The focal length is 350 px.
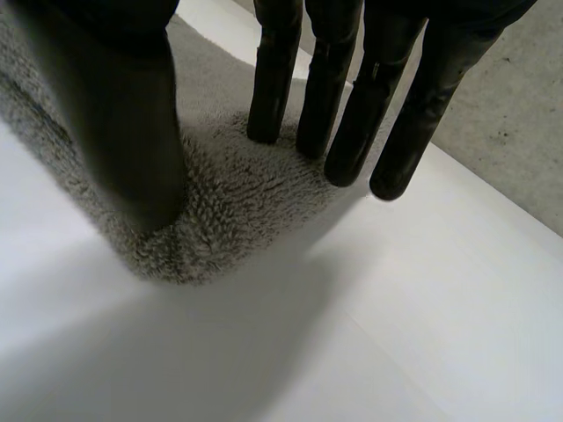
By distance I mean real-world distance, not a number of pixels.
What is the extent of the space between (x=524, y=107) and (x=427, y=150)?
0.517ft

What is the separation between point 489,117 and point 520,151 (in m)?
0.074

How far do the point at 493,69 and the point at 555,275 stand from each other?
0.335m

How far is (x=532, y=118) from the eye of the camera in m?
0.537

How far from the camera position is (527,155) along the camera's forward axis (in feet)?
1.806

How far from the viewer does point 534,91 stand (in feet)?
1.737

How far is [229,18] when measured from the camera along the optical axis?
0.674 metres

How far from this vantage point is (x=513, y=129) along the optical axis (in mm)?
555

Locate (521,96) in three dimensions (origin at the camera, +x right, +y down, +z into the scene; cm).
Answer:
(38.2, -17.6, 54.0)

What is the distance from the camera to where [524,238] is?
1.554 ft

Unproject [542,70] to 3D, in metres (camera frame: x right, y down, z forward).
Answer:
(0.399, -0.208, 0.520)

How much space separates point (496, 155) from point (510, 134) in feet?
0.121

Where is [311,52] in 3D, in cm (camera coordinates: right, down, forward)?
(7.1, -33.1, 73.2)

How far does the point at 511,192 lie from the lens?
0.573m

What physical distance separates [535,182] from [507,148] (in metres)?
0.069

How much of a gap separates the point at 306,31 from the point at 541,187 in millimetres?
533

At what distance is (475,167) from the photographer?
598 mm

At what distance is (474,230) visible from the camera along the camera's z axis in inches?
16.81
